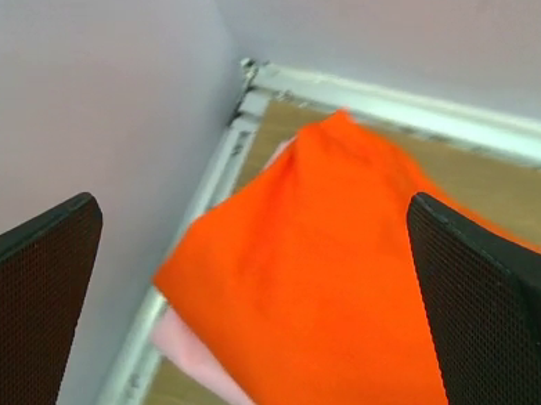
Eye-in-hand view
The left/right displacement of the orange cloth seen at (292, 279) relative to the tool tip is 20 millimeters to the right.
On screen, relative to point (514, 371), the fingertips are higher.
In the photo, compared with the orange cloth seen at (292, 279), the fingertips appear higher.
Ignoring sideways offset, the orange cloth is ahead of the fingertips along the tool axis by 94 millimeters.
